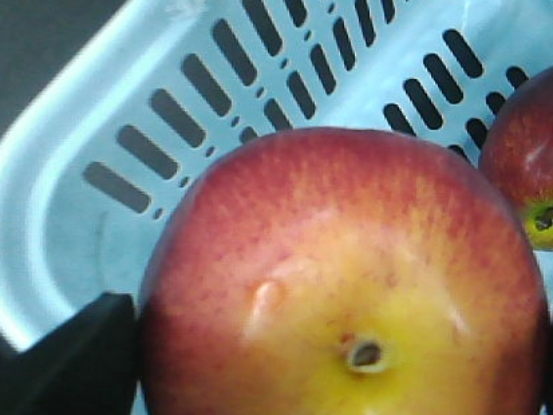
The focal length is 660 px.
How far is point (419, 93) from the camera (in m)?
0.352
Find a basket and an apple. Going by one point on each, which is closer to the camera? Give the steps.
Basket: at (367, 3), depth ≈ 31.5 cm
Apple: at (343, 327), depth ≈ 10.5 cm
Compare the depths: 10.5 < 31.5
Answer: apple
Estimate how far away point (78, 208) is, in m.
0.219
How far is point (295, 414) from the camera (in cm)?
10.4
